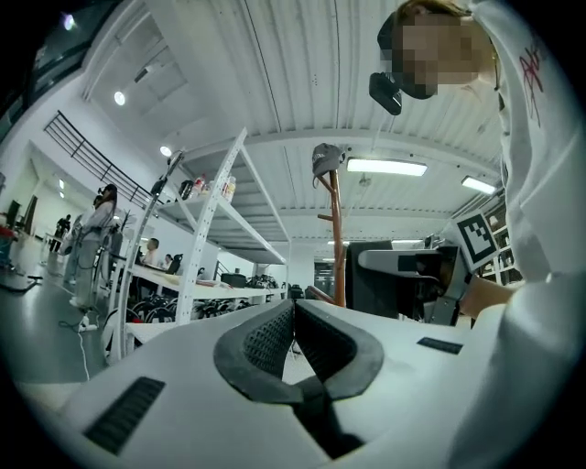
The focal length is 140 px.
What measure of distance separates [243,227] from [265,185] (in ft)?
6.67

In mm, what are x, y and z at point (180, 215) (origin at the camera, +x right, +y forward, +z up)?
(-756, 786, 124)

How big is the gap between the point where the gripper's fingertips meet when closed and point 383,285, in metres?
0.12

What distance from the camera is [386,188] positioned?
7.697 feet

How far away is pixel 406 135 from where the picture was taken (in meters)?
1.31

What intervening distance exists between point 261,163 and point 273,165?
19.9 centimetres

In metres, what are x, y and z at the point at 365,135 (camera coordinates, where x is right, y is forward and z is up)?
(0.897, 1.369, 1.215)

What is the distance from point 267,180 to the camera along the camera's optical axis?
98.54 inches

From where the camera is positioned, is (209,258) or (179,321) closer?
(179,321)

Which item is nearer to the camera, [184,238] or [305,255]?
[184,238]

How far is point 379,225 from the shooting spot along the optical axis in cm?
361.5

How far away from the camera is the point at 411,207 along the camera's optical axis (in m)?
2.77

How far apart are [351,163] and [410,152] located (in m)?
1.08

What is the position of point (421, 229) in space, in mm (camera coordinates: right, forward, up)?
(4151, 3503, 146)

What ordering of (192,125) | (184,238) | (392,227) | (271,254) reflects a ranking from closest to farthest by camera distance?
(271,254) < (192,125) < (184,238) < (392,227)

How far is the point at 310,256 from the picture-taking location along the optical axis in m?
5.20

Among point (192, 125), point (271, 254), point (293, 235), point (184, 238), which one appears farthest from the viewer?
point (293, 235)

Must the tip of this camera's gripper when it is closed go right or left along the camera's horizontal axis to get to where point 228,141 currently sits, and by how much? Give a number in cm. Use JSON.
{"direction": "left", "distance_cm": 41.9}

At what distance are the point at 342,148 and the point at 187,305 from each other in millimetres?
2262

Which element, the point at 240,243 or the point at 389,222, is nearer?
the point at 240,243

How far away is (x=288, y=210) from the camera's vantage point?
11.144 feet

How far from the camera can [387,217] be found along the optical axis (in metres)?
3.12

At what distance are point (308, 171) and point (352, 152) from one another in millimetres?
790

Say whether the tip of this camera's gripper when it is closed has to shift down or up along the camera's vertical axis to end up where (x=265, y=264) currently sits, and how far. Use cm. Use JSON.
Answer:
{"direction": "down", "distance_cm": 49.4}

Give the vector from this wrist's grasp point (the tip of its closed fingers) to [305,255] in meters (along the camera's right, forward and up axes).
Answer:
(0.482, 5.145, -0.760)

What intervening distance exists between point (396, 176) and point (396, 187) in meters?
0.32

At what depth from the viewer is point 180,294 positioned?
15.22 inches
